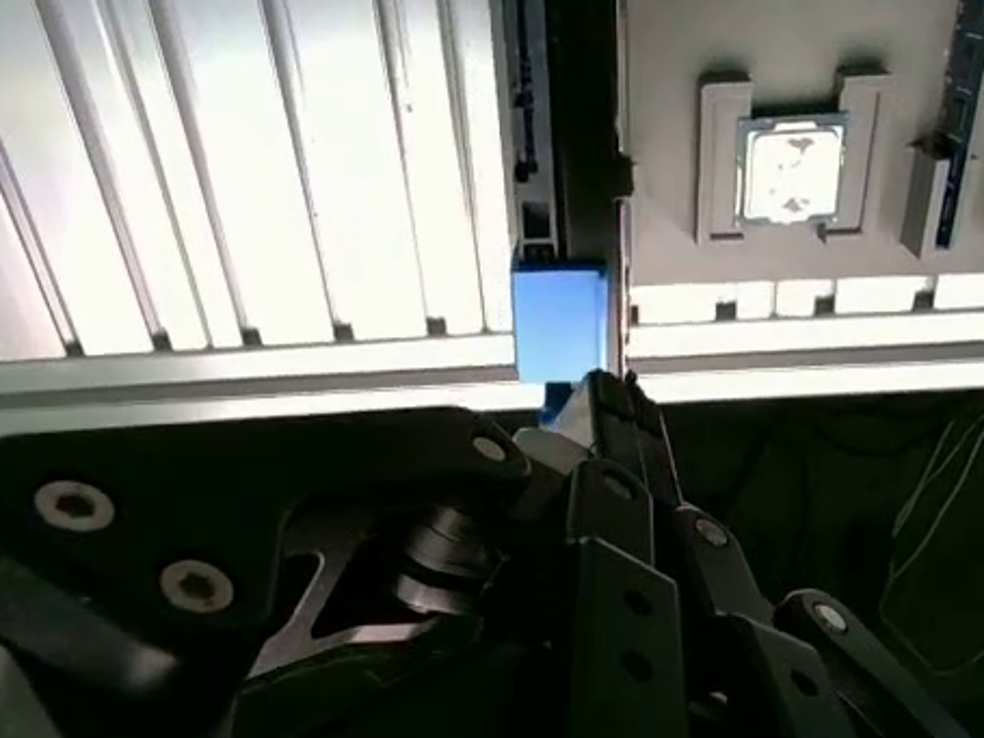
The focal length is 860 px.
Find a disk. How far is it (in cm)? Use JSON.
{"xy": [567, 319], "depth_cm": 18.6}
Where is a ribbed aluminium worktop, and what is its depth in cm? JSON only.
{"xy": [189, 167], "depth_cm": 32.4}
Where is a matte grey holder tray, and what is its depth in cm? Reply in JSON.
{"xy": [665, 128], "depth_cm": 30.4}
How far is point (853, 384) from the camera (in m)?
0.366
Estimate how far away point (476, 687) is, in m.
0.084
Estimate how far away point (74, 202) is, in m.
0.332
